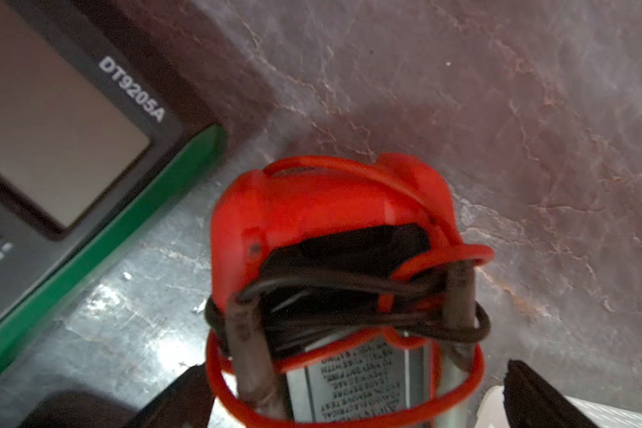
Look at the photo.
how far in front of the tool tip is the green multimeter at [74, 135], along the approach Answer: 0.9 in more.
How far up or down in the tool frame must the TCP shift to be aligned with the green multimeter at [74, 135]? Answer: Move the gripper 2.6 in up.
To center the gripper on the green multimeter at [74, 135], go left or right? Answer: The answer is left.
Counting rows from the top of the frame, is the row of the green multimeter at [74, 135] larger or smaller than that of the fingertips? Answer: The row number is smaller for the green multimeter at [74, 135].
